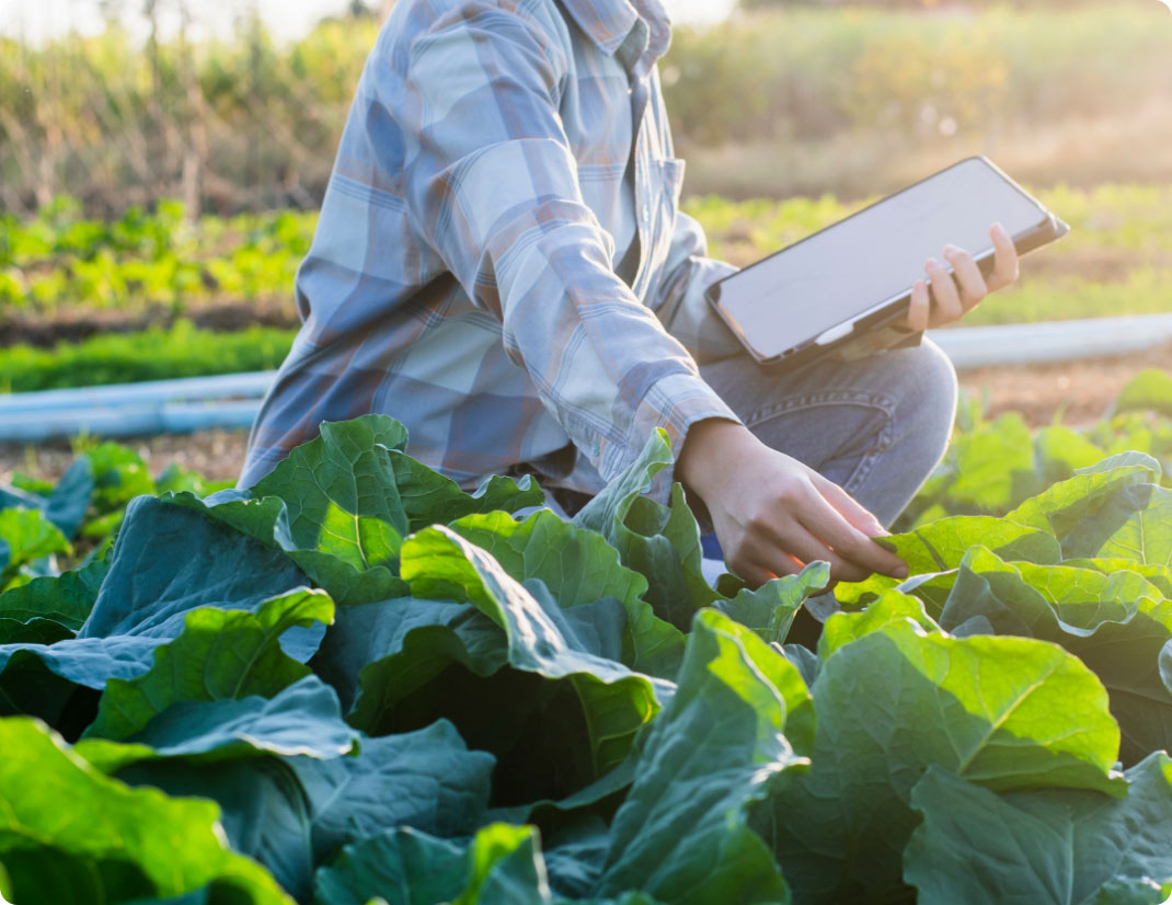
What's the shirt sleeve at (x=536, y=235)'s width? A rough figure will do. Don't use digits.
Fourteen centimetres
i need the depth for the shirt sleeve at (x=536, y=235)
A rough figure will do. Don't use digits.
One hundred sixty-nine centimetres
